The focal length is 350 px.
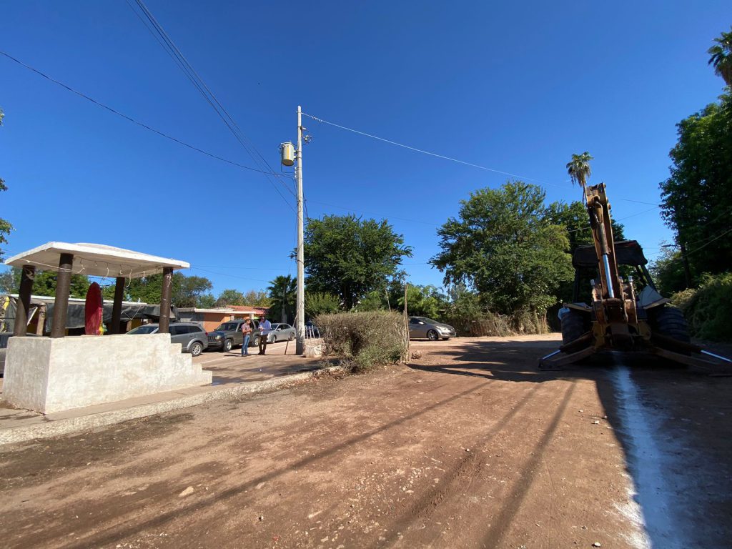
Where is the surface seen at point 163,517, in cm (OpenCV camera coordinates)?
(-153, 184, 266)

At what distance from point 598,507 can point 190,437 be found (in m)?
4.42

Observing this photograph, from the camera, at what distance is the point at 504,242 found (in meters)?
28.1

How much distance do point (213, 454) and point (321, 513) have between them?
1.84 meters

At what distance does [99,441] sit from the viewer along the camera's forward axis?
4543mm

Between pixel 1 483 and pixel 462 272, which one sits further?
pixel 462 272

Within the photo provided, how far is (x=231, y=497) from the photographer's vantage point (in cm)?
294

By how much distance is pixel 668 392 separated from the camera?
235 inches

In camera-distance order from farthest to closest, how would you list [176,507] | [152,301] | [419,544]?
[152,301] → [176,507] → [419,544]

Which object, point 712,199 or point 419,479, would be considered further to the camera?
point 712,199

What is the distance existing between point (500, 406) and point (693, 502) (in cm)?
282

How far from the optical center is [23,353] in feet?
19.3

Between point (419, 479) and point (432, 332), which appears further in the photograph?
point (432, 332)

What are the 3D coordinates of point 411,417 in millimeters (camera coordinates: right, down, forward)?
(650, 2052, 5039)

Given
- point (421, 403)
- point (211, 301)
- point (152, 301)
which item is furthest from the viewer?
point (211, 301)

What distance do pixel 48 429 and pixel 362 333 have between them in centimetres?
619

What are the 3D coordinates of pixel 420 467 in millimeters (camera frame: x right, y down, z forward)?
(531, 1871, 3418)

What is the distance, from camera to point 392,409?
548cm

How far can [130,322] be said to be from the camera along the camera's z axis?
22.5 metres

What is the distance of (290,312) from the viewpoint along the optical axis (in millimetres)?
42219

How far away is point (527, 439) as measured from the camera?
159 inches

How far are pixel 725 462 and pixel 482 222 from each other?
2765 centimetres

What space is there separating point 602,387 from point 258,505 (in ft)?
21.1
